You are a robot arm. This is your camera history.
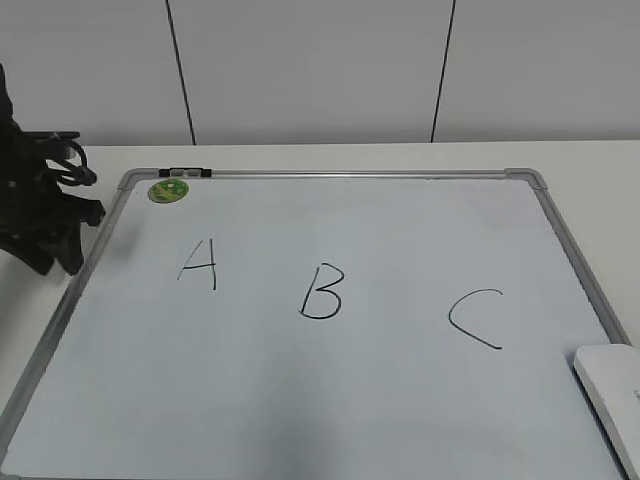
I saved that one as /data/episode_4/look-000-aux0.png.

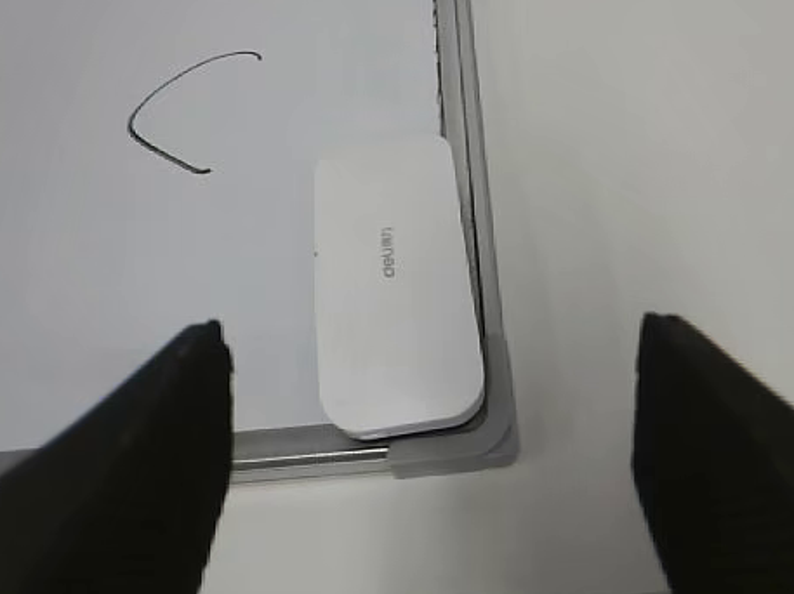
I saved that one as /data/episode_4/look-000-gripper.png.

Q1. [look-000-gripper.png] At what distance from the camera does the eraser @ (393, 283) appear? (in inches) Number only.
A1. 13.3

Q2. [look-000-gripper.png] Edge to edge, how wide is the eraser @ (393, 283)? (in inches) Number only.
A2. 2.5

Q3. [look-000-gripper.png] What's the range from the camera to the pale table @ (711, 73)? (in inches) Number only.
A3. 16.5

